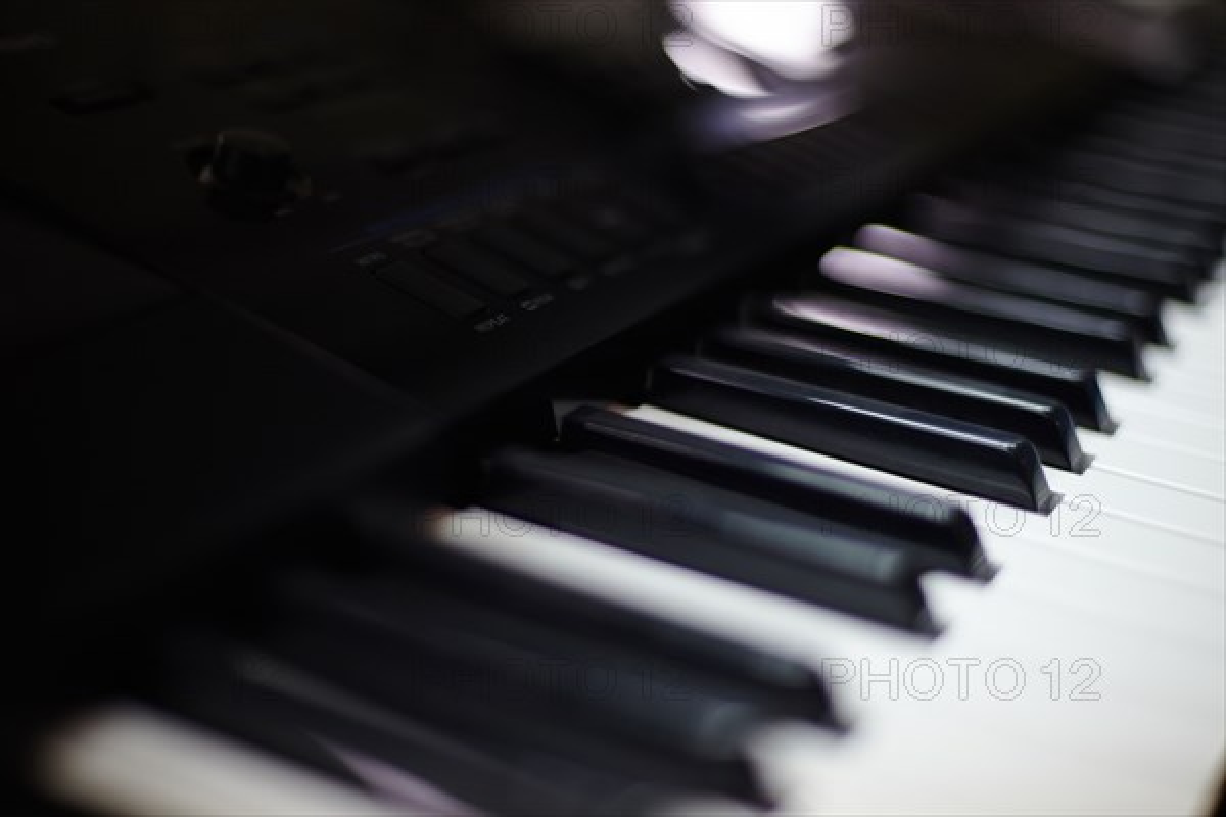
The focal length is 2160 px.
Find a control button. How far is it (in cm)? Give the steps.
Position in the image: (430, 289)
Endpoints: (376, 270), (483, 311)
Span in pixels = sqrt((483 - 376)**2 + (311 - 270)**2) = 115 px
Real span ~ 2.2 cm
Depth = focal length * real span / span in pixels = 2160 * 2.2 / 115 = 41.3 cm
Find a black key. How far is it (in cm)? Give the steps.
Position in the image: (520, 683)
Endpoints: (278, 609), (744, 752)
Span in pixels = sqrt((744 - 278)**2 + (752 - 609)**2) = 487 px
Real span ~ 7.2 cm
Depth = focal length * real span / span in pixels = 2160 * 7.2 / 487 = 31.9 cm
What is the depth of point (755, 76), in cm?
59.9
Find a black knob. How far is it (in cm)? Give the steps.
Position in the image: (252, 174)
Endpoints: (207, 162), (309, 188)
Span in pixels = sqrt((309 - 207)**2 + (188 - 162)**2) = 105 px
Real span ~ 2.0 cm
Depth = focal length * real span / span in pixels = 2160 * 2.0 / 105 = 41.1 cm
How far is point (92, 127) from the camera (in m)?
0.414
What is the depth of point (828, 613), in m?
0.366
